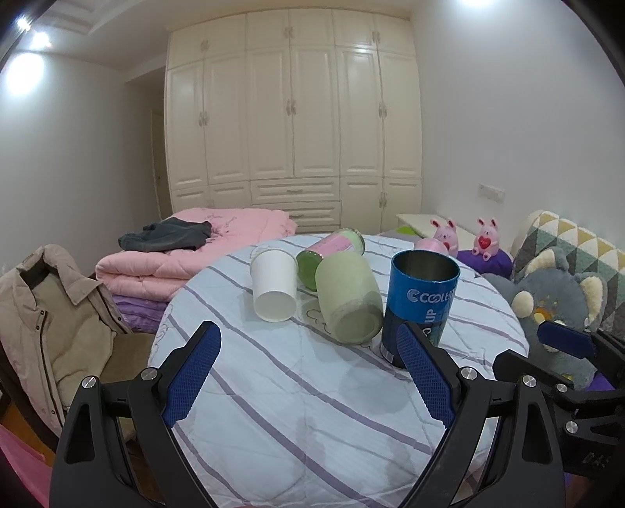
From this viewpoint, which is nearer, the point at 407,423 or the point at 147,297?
the point at 407,423

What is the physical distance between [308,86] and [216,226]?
141.6 cm

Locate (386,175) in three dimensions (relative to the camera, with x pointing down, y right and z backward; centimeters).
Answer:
(-72.8, 70.9, -197.8)

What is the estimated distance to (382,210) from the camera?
2102 mm

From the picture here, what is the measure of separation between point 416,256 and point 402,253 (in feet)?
0.06

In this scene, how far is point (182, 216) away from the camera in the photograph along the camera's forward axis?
1.41 meters

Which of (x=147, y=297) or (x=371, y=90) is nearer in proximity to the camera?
(x=147, y=297)

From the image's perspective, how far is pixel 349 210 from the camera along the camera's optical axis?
6.884 ft

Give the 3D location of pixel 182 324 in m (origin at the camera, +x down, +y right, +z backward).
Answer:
(0.090, -0.165, -0.280)

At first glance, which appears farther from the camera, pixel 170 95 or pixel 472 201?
pixel 170 95

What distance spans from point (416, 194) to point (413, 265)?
213.2 cm

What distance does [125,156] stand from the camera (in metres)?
2.28

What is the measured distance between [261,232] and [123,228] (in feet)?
7.98

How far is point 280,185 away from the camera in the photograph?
200.0 centimetres

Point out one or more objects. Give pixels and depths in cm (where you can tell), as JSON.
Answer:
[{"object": "striped quilt", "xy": [297, 406], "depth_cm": 17.6}, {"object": "white cup", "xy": [274, 287], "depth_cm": 27.7}, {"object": "pink-and-green cup", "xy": [332, 250]}, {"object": "beige jacket", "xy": [51, 313]}, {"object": "pale green cup", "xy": [349, 297], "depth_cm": 23.7}]

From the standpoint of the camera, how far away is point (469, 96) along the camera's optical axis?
1.05 meters

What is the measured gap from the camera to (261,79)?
5.297 feet

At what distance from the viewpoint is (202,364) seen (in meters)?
0.09
